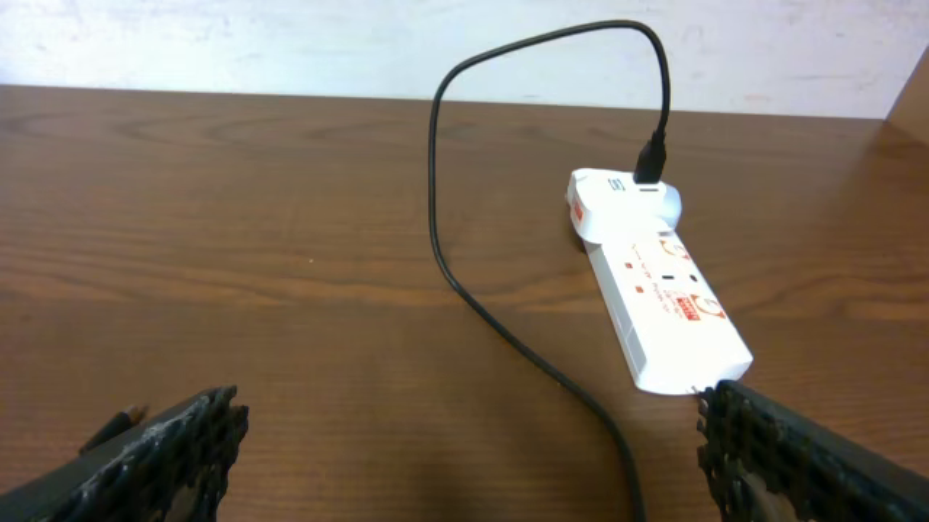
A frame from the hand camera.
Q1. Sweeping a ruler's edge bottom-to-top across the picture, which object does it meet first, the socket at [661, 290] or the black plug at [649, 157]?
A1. the socket

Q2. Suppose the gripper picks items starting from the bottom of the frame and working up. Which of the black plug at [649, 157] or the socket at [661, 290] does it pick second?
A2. the black plug

